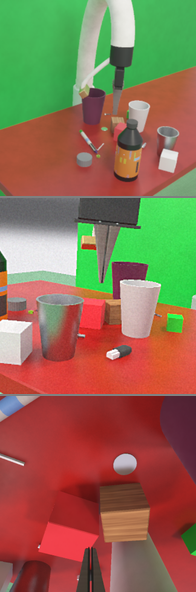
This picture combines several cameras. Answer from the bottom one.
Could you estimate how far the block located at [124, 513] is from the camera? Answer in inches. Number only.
5.3

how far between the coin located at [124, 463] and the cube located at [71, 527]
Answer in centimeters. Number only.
7.6

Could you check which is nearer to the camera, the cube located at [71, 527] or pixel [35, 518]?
cube located at [71, 527]

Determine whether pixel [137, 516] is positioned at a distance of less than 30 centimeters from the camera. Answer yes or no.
Yes

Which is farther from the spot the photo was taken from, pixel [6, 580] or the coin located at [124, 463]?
pixel [6, 580]

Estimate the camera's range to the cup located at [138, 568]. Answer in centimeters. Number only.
15.3

